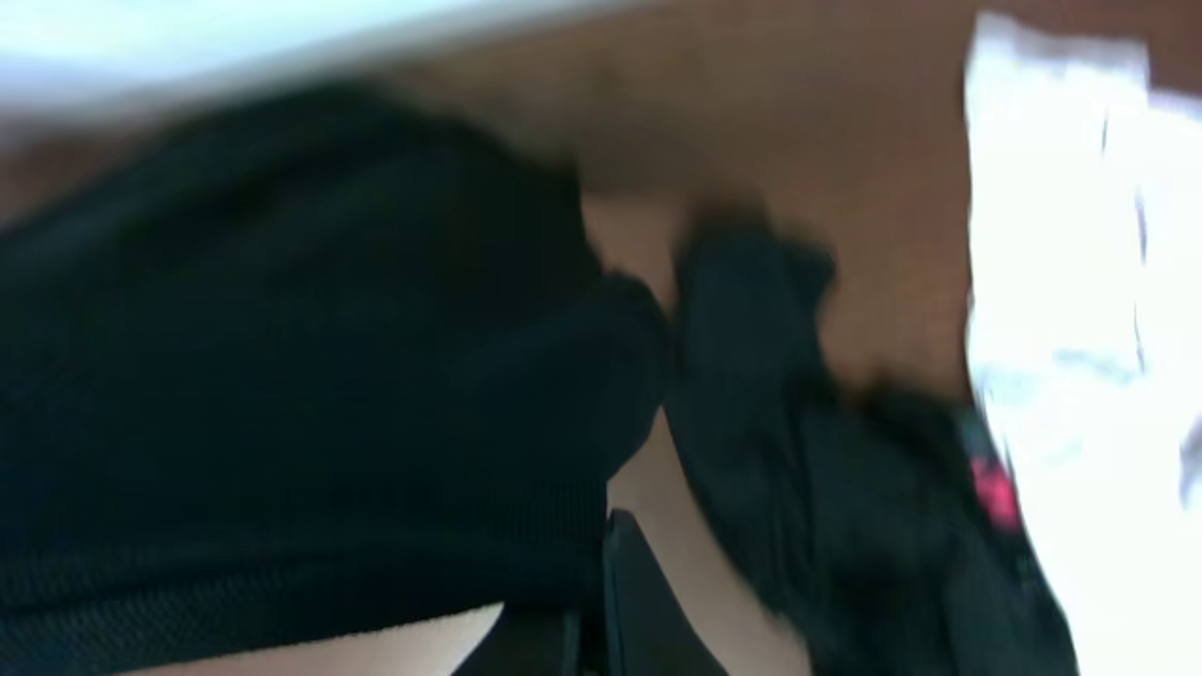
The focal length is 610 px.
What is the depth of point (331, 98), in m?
0.50
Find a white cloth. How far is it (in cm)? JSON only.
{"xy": [1082, 143], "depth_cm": 42.4}
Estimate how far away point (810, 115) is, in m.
0.46
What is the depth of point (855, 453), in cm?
37.4
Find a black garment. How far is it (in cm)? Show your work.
Position in the image: (832, 485)
Edges: (722, 542), (957, 421)
Span in the image = sqrt((957 - 722)^2 + (542 - 421)^2) = 264 px
Physical span ≈ 17.4 cm
Depth = focal length * physical span / span in the image = 610 * 17.4 / 264 = 40.2 cm
